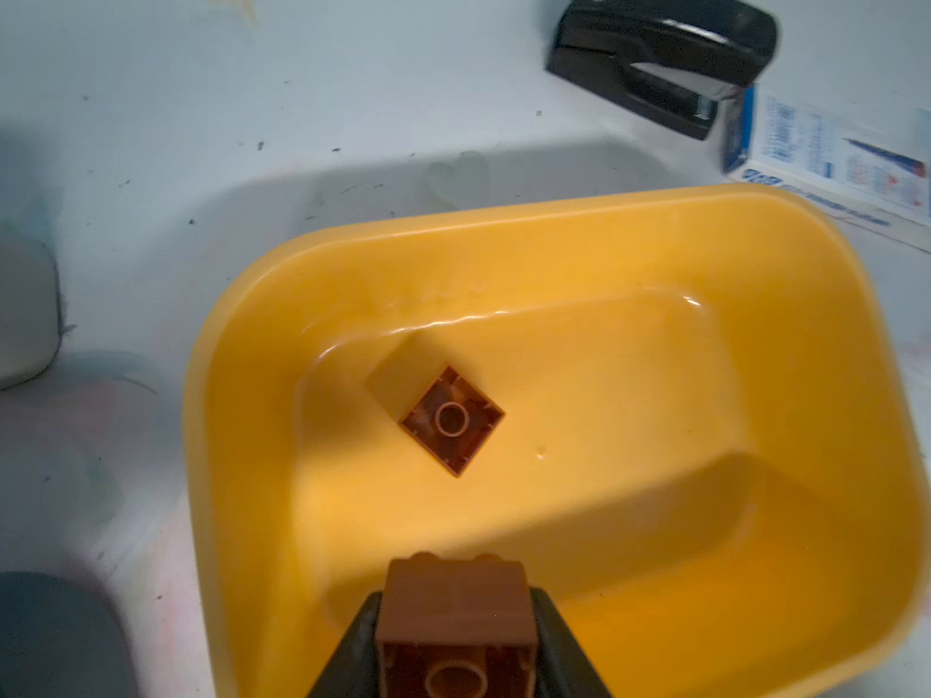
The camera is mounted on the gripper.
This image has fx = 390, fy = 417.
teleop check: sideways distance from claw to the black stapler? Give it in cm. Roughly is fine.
Right by 11 cm
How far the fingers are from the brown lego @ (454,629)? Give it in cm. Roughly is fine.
Roughly 2 cm
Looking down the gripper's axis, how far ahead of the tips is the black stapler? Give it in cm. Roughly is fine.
Roughly 18 cm
